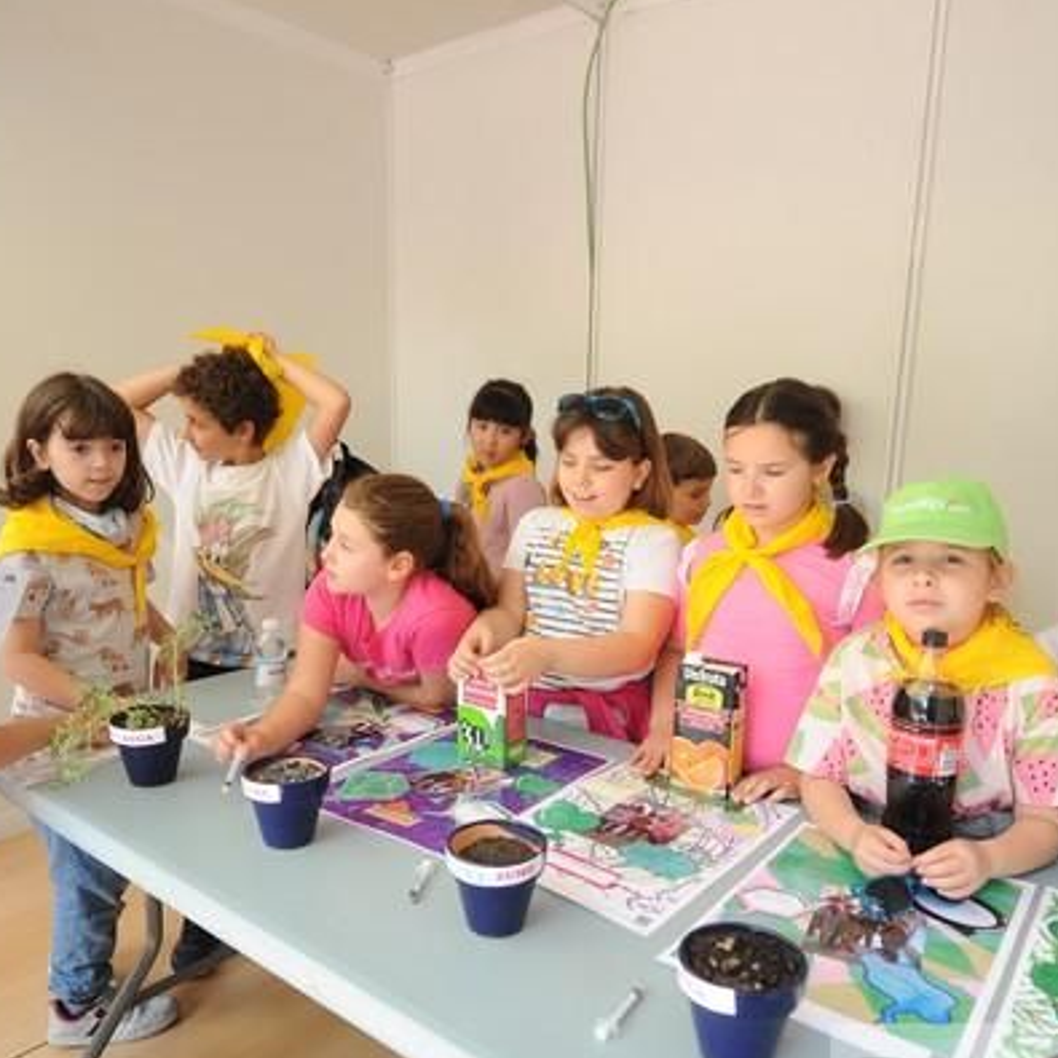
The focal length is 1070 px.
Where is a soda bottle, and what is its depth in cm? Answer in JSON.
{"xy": [925, 753], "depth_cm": 117.6}
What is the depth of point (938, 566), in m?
1.291
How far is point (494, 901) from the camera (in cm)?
106.0
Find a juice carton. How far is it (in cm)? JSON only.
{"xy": [708, 727], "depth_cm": 137.2}
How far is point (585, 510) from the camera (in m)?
1.733
